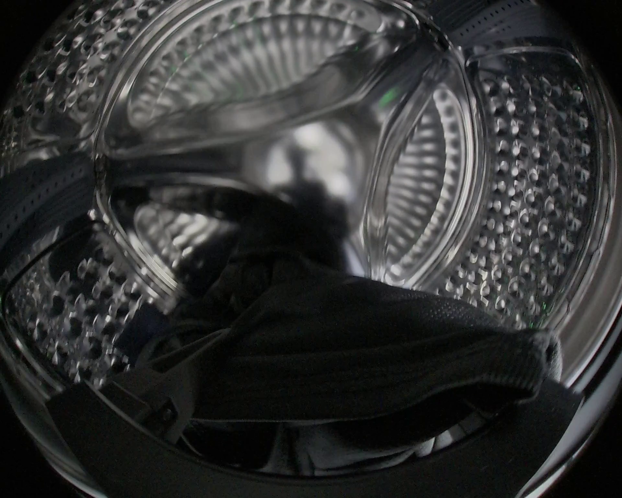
The camera's distance to point 392,101 comes out to 10 cm.
